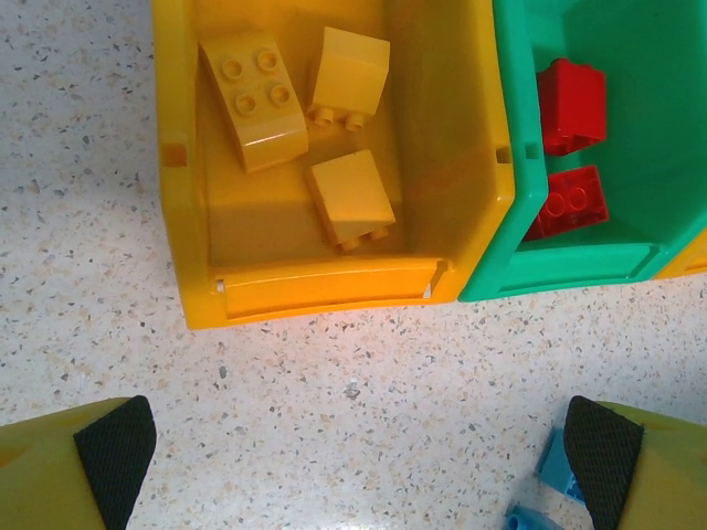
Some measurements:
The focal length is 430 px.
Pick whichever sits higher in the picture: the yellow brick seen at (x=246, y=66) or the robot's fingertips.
The yellow brick seen at (x=246, y=66).
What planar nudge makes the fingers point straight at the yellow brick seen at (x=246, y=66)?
Left: 5.1 centimeters; up: 6.5 centimeters.
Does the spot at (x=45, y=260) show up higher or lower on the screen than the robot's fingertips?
Higher.
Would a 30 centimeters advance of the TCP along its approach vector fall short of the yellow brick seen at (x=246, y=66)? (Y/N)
N.
